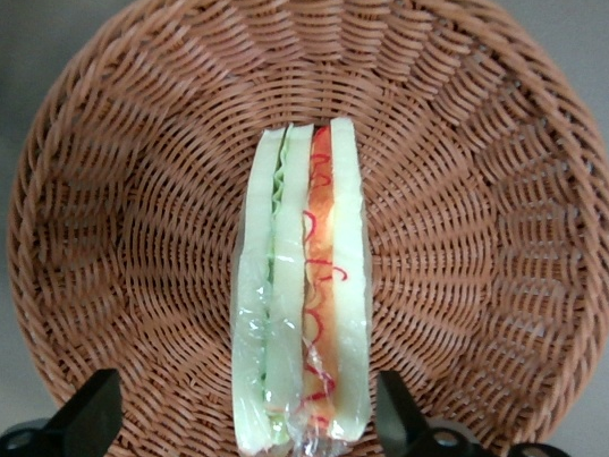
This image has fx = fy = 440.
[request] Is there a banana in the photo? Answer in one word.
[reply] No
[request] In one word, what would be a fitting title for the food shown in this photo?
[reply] Sandwich
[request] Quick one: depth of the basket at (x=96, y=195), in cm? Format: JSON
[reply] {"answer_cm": 23.8}
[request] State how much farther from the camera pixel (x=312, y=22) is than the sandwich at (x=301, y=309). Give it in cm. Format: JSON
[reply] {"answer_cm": 4.7}
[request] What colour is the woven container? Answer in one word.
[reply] Brown
